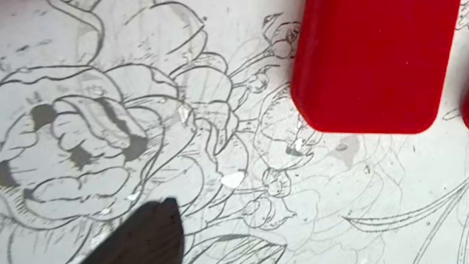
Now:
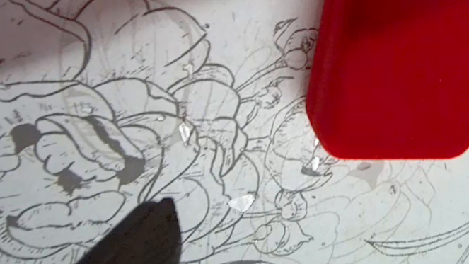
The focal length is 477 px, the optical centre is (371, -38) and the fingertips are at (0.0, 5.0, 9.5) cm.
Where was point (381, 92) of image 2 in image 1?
[355, 73]
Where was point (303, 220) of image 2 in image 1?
[288, 197]
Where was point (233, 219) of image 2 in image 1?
[225, 195]
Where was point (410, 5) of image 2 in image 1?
out of view
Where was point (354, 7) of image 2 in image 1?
[331, 2]
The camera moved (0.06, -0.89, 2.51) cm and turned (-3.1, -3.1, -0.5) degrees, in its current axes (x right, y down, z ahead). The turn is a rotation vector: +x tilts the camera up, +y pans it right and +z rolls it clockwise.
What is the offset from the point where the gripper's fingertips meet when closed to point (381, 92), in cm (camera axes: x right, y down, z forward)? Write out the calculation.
Same point in image 1: (355, 73)
Lens distortion: small
Corrected for the turn = (355, 73) rotated by (3.1, 3.1, 0.5) degrees = (380, 46)
Parallax in y = 46 - 92 = -46 px
Pixels from centre = 46 - (-38) = 84 px
Depth = (focal length · move down - pixels from centre · move ahead) / parallax = (477 · (-0.89) - 84 · 2.51) / (-46) = (-424.53 - 210.84) / (-46) = -635.37 / (-46) = 13.8 cm
Right of the camera ≈ 0.3 cm
Down from the camera ≈ 3.5 cm
Offset = (right, down, depth) - fingertips = (0.3, 3.5, 13.8) - (0.0, 5.0, 9.5) = (0.3, -1.5, 4.3) cm
Is that point where the fingertips would close? no
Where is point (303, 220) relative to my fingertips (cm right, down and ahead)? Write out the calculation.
Same point in image 1: (288, 197)
Lens distortion: small
Corrected for the turn = (288, 197) rotated by (3.1, 3.1, 0.5) degrees = (314, 163)
Parallax in y = 163 - 220 = -57 px
Pixels from centre = 163 - (-38) = 201 px
Depth = (focal length · move down - pixels from centre · move ahead) / parallax = (477 · (-0.89) - 201 · 2.51) / (-57) = (-424.53 - 504.51) / (-57) = -929.04 / (-57) = 16.3 cm
Right of the camera ≈ -2.3 cm
Down from the camera ≈ 8.3 cm
Offset = (right, down, depth) - fingertips = (-2.3, 8.3, 16.3) - (0.0, 5.0, 9.5) = (-2.3, 3.3, 6.8) cm
Is that point where the fingertips would close? no
